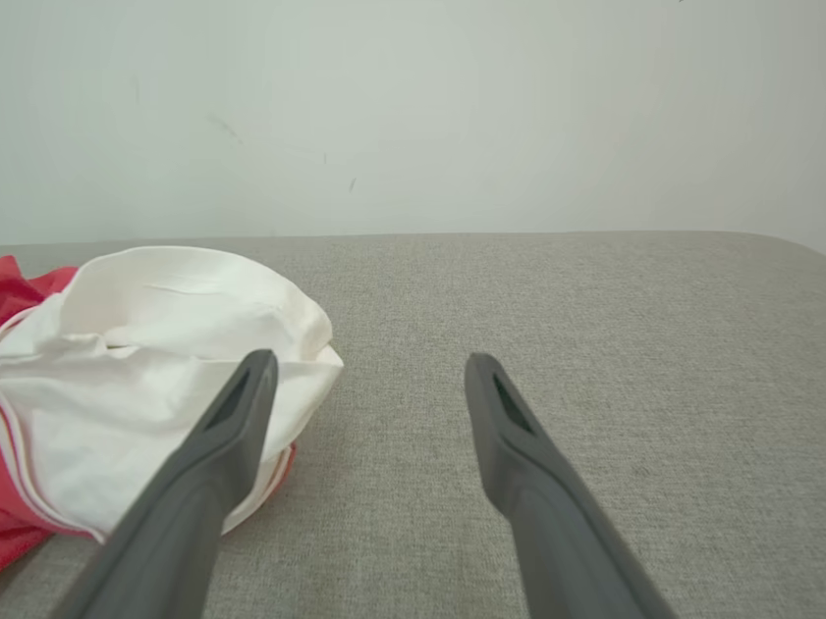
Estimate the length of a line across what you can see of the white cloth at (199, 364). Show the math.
Real span ≈ 11.4 cm
Edges: (24, 496), (299, 290)
Span in the image = √((299 − 24)² + (496 − 290)²) = 344 px
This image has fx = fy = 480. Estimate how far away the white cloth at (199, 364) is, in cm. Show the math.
Depth = focal length × real span ÷ span in the image = 480 × 11.4 ÷ 344 = 15.9 cm
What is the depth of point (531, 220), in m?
0.616
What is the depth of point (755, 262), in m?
0.366
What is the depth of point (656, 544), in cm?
17.3
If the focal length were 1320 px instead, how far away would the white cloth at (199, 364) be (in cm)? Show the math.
Depth = focal length × real span ÷ span in the image = 1320 × 11.4 ÷ 344 = 43.7 cm
